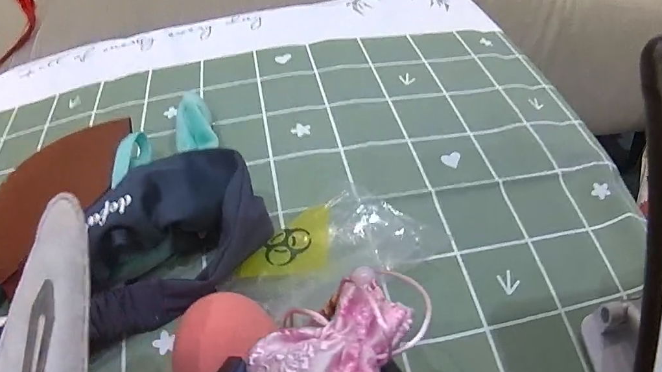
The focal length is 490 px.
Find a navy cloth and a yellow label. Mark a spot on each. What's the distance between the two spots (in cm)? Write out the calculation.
Navy cloth: at (187, 203), depth ≈ 24.2 cm
Yellow label: at (295, 249), depth ≈ 26.3 cm
Offset in the image plane ≈ 5.9 cm
Depth offset = 26.3 - 24.2 = 2.1 cm
Straight-line distance = √(offset in the image plane² + depth offset²) = √(5.9² + 2.1²) = 6.3 cm
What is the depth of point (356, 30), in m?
0.407
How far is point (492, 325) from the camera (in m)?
0.234
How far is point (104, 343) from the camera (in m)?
0.237
